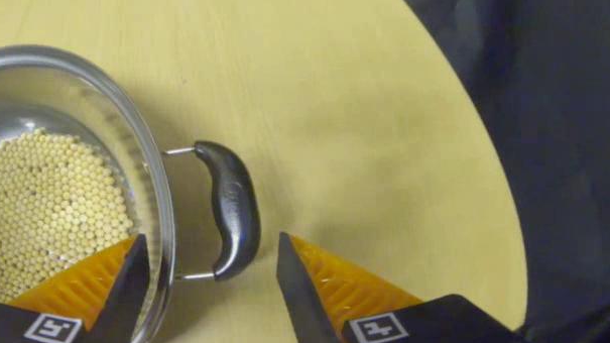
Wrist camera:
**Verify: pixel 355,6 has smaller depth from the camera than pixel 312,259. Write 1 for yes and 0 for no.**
0

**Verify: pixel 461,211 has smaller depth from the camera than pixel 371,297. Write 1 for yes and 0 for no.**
0

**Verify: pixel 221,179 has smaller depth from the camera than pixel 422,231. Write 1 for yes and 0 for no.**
1

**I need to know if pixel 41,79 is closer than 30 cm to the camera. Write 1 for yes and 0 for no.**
1

